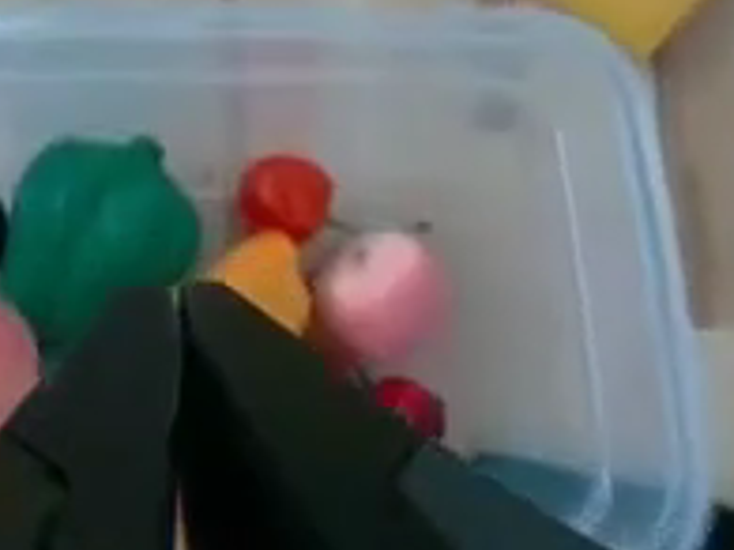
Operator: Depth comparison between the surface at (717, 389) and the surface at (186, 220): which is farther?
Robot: Farther: the surface at (717, 389)
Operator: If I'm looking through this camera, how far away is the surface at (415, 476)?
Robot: 73 millimeters, roughly.
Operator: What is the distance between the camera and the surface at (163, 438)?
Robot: 74 millimeters, roughly.
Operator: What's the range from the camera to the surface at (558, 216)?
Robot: It's about 368 millimeters away.
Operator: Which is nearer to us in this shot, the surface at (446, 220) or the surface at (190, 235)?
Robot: The nearer one is the surface at (190, 235).
